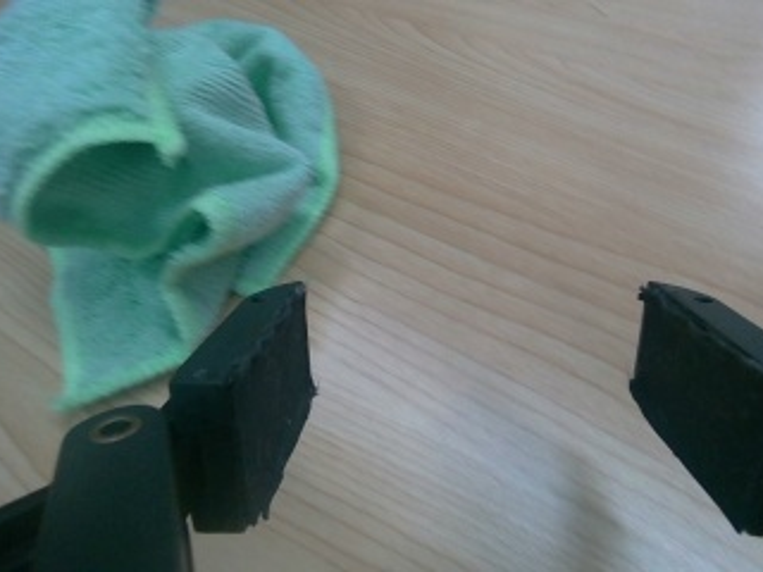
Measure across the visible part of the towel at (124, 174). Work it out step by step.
Physical size ~ 11.3 cm
Edge pixels: (6, 219), (328, 99)
Size in the image = sqrt((328 - 6)**2 + (219 - 99)**2) = 344 px
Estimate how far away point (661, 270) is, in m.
0.164
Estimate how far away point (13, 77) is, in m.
0.127
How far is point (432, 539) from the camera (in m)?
0.122
